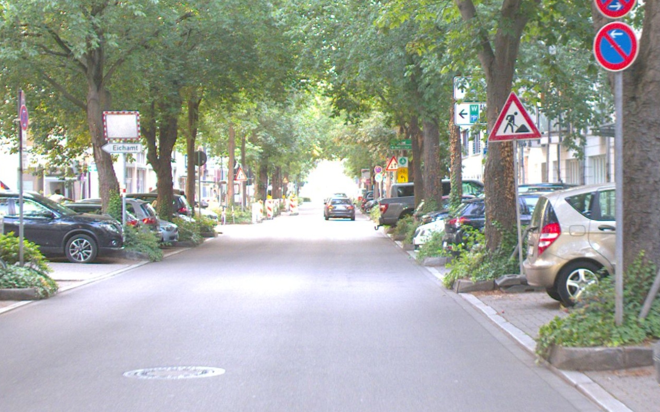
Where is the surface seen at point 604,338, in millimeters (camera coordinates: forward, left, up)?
(15175, -2321, -1119)

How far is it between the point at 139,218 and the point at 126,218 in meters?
2.19

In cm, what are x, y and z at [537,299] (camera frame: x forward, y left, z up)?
(2346, -271, -122)

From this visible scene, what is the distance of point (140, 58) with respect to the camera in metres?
45.1

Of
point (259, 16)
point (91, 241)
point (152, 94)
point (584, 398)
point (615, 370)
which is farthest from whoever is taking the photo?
point (259, 16)

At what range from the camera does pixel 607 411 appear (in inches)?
480

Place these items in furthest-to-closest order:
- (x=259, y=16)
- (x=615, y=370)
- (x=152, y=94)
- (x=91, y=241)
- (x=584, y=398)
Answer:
(x=259, y=16) > (x=152, y=94) > (x=91, y=241) > (x=615, y=370) > (x=584, y=398)

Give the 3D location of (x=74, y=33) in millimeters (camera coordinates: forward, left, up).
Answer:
(44042, 6237, 4201)

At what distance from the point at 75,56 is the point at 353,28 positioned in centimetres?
816

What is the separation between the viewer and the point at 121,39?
45.3 m

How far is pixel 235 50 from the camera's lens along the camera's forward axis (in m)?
55.1

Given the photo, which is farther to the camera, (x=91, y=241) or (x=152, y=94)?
(x=152, y=94)

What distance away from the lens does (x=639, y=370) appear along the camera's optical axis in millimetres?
14427

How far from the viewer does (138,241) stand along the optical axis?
4446cm

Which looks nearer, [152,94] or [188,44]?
[152,94]

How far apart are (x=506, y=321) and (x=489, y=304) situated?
2.57 meters

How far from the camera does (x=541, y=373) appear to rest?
1457 cm

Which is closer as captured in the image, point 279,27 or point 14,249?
point 14,249

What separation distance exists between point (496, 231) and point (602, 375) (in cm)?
1600

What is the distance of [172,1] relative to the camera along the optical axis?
43653mm

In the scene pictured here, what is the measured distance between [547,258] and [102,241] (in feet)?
67.7

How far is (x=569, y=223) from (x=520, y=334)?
4.65m

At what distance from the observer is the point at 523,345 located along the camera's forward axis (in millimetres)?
17251
